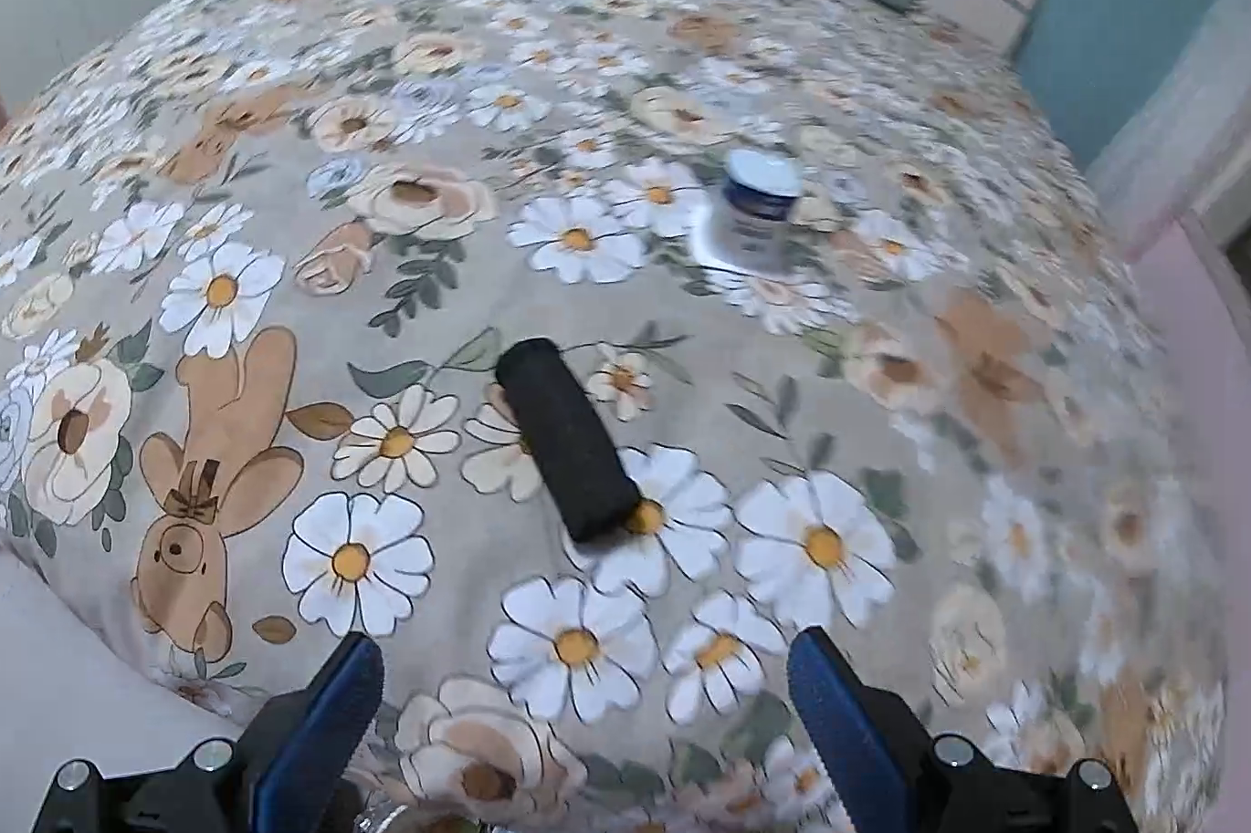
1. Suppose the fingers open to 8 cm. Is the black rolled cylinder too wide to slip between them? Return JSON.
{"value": false}
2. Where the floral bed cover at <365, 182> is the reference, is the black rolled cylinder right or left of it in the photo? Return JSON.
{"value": "right"}
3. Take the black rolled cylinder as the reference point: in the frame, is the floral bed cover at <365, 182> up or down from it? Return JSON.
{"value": "up"}
